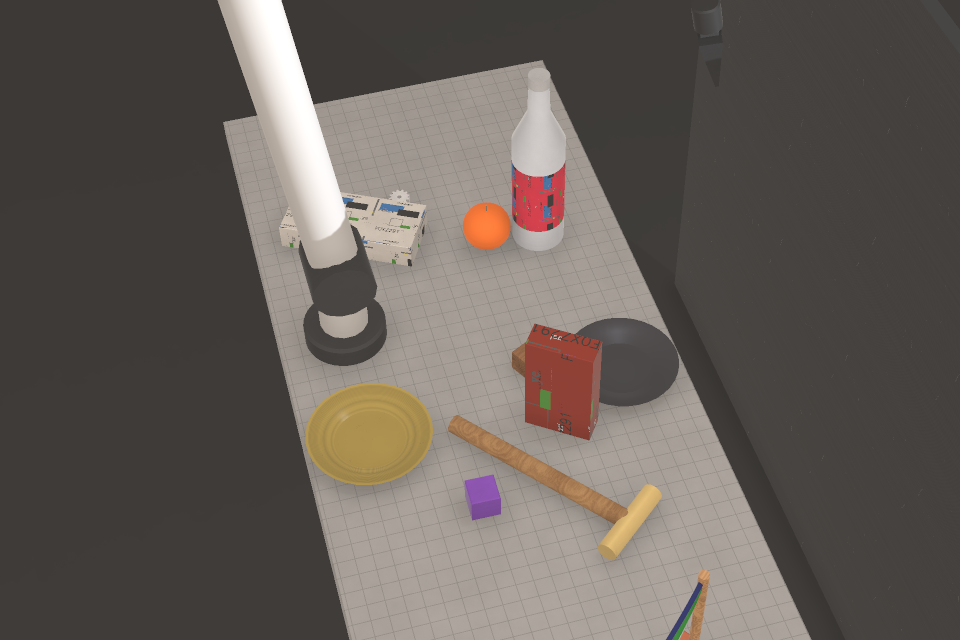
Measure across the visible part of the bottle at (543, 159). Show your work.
Actual size: about 7.2 cm
Endpoints: (512, 159), (564, 159)
Apparent size = 564 - 512 = 52 px
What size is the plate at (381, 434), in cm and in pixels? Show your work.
Actual size: about 16.8 cm
Endpoints: (305, 434), (432, 434)
Apparent size = 432 - 305 = 127 px
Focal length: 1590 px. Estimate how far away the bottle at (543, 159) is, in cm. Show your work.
Distance from the camera = focal length * actual size / apparent size = 1590 * 7.2 / 52 = 220.2 cm
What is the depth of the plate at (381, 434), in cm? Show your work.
Distance from the camera = focal length * actual size / apparent size = 1590 * 16.8 / 127 = 210.3 cm
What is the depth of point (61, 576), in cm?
272.8
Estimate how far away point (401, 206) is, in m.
2.333
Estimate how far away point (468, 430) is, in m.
2.078
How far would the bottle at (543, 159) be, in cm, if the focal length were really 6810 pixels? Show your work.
Distance from the camera = focal length * actual size / apparent size = 6810 * 7.2 / 52 = 942.9 cm
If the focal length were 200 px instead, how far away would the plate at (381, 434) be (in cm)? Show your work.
Distance from the camera = focal length * actual size / apparent size = 200 * 16.8 / 127 = 26.5 cm
